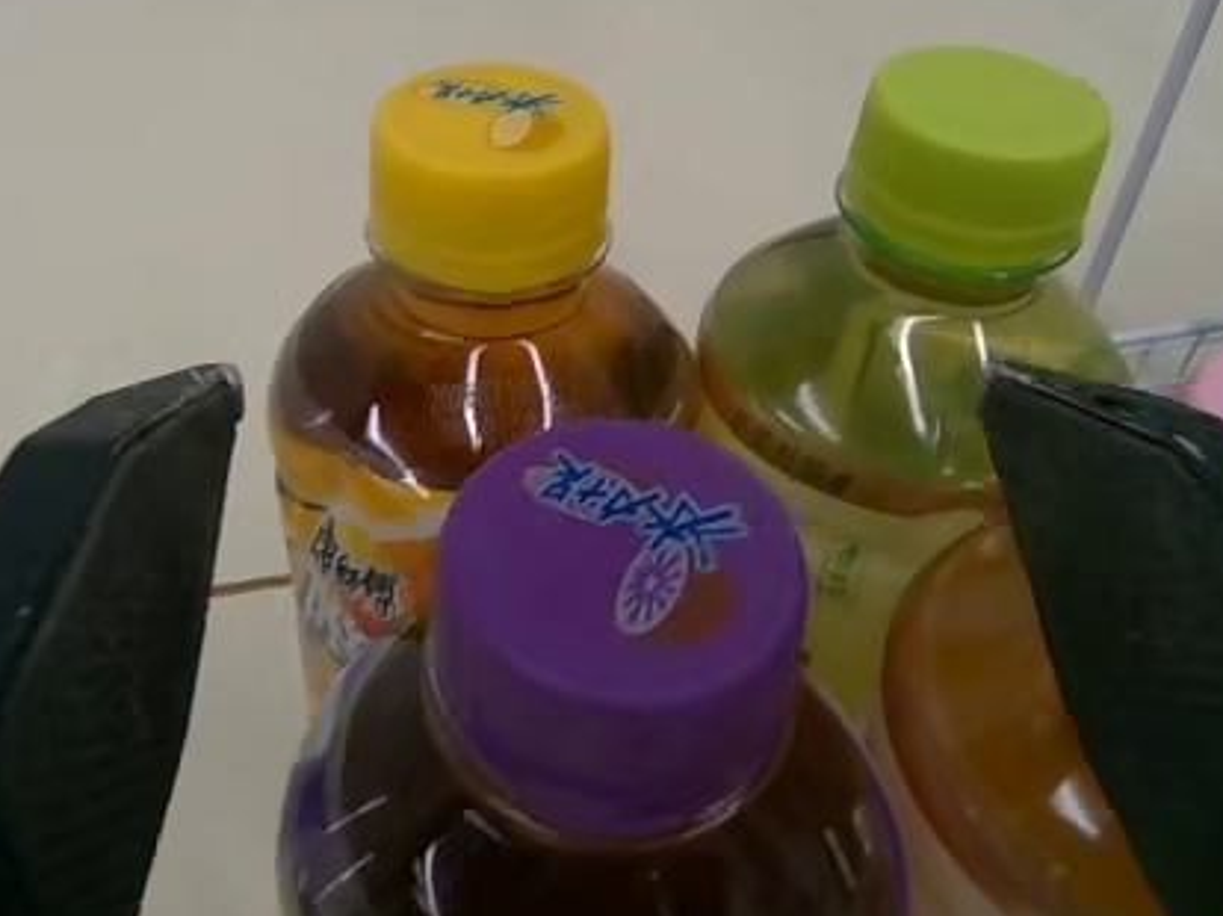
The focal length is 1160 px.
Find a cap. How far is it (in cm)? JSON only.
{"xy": [618, 616], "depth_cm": 7.9}
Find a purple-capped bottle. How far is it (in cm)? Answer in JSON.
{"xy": [574, 790], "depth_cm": 7.9}
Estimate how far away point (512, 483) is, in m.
0.088
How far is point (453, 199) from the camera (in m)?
0.131
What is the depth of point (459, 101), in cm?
13.9
